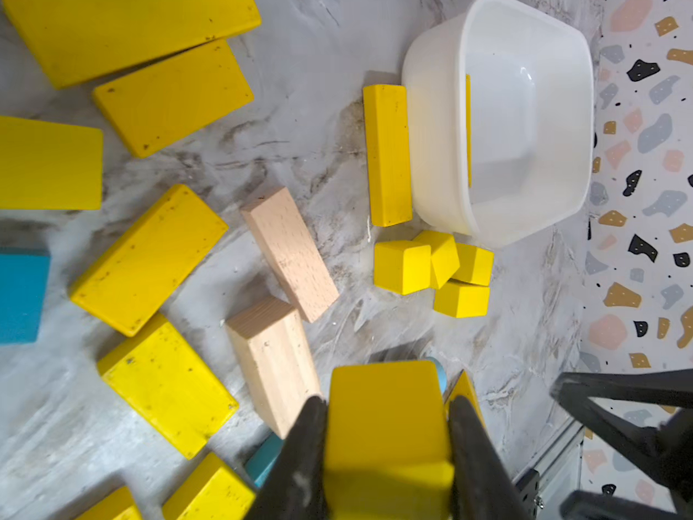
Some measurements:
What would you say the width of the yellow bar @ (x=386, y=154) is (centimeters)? 3 cm
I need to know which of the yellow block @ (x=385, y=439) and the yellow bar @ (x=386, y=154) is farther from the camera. the yellow bar
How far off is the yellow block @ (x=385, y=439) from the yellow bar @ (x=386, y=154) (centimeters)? 19 cm
